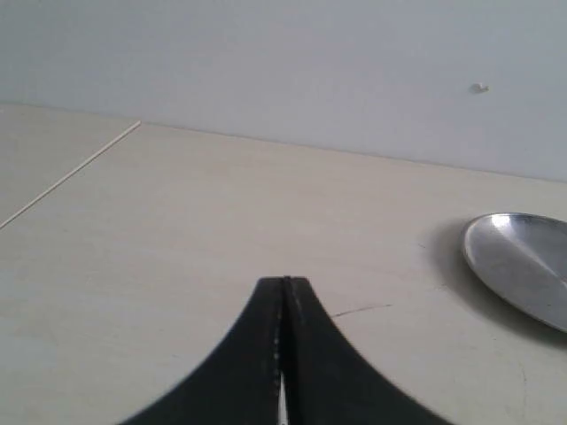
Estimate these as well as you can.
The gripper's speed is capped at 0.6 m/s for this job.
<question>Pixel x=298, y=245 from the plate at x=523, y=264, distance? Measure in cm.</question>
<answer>23.9</answer>
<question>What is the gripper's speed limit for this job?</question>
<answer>0.6 m/s</answer>
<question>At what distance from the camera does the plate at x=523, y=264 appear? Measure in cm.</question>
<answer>46.7</answer>
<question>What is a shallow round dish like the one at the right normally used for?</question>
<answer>It is normally used for holding or serving food or other small items.</answer>
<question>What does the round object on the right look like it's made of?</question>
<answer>Shiny metal</answer>
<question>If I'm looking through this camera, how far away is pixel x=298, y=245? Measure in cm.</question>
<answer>47.1</answer>
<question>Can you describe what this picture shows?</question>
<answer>A pale, nearly empty tabletop with a shiny silver round dish partly in view at the right, a plain light wall behind, and a dark gripper at the bottom edge.</answer>
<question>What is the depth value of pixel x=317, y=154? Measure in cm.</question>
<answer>68.6</answer>
